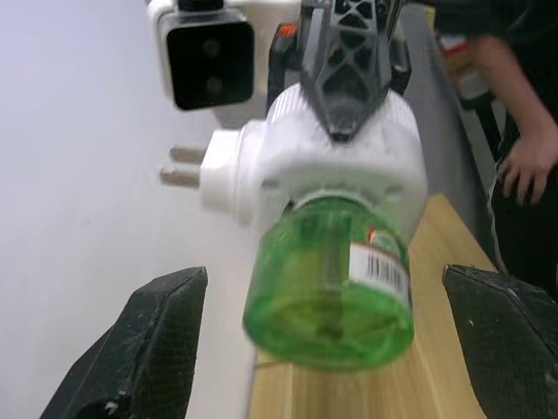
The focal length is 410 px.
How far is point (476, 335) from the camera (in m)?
0.089
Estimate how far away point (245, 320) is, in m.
0.100
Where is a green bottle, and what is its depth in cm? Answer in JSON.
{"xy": [329, 301], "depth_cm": 9.0}
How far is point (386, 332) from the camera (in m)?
0.095
